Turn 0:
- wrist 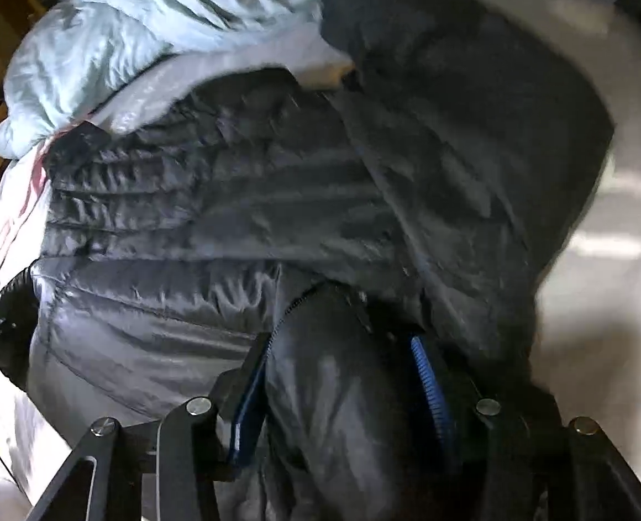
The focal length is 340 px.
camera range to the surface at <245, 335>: 19.0 cm
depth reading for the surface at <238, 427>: 7.4 cm
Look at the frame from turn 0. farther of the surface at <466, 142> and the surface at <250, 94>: The surface at <250, 94>
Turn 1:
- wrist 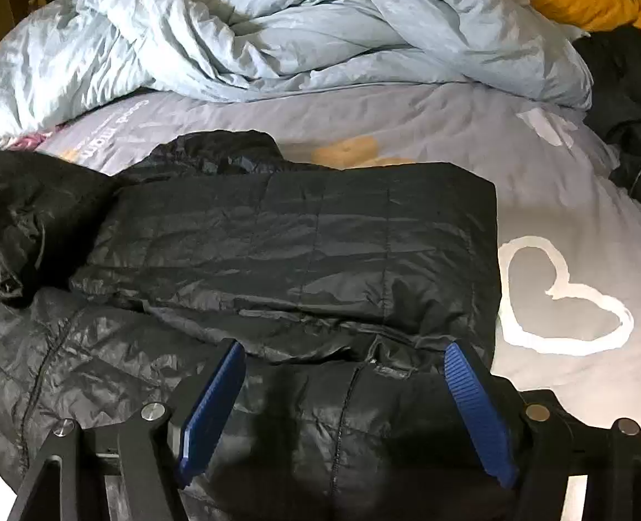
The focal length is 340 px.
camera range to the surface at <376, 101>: 47.9 cm
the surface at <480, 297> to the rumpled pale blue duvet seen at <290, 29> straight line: 55.1 cm
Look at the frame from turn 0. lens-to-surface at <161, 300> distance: 21.9 cm
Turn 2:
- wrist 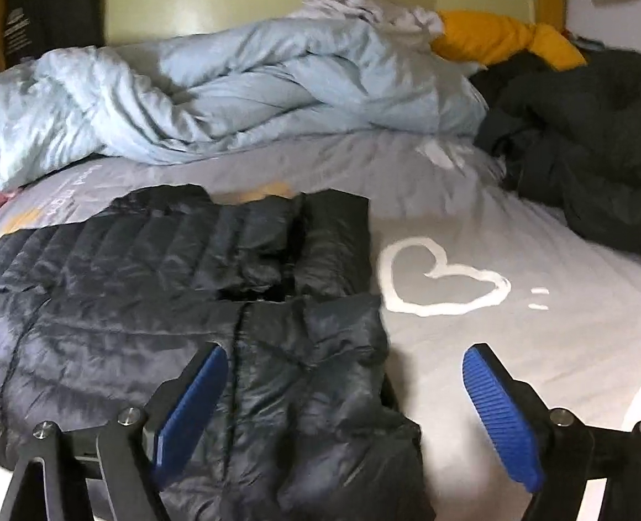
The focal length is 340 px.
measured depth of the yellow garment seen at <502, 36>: 65.8 cm
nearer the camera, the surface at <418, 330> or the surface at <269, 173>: The surface at <418, 330>
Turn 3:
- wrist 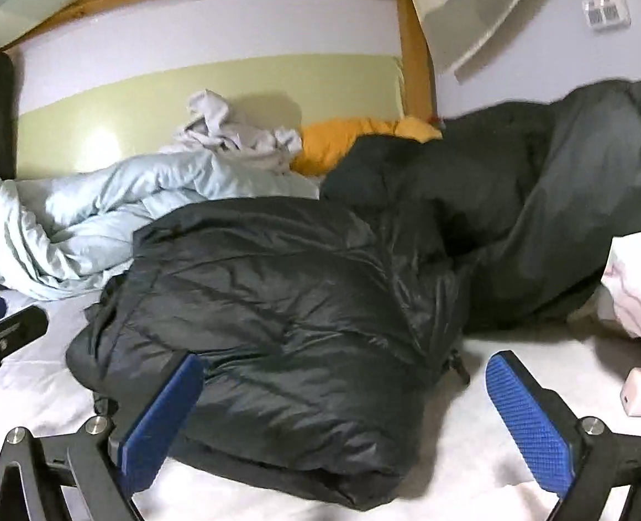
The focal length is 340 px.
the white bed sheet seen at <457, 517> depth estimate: 13.8 cm
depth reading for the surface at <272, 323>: 18.4 cm
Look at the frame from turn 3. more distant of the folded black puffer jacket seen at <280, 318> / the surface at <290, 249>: The surface at <290, 249>
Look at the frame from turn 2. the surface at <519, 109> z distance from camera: 38.3 cm
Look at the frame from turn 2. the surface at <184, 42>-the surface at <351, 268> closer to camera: The surface at <351, 268>
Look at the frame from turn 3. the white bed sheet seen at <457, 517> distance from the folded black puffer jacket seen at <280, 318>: 15.5 cm
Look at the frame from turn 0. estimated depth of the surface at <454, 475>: 6.2 cm
